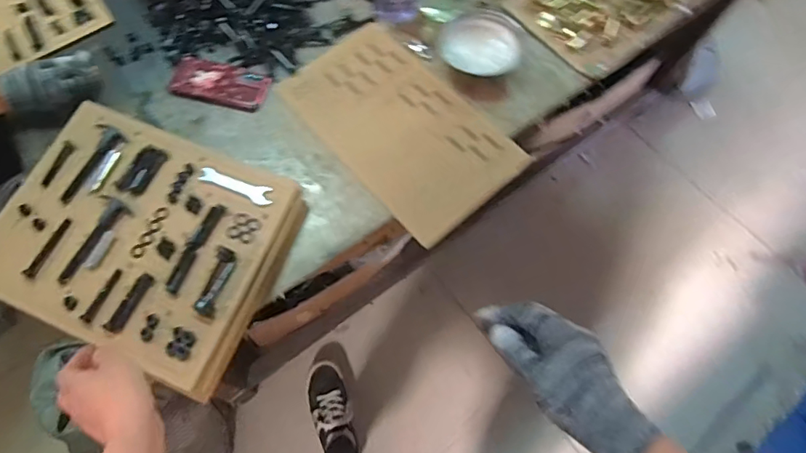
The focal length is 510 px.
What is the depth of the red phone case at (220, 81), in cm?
91.1
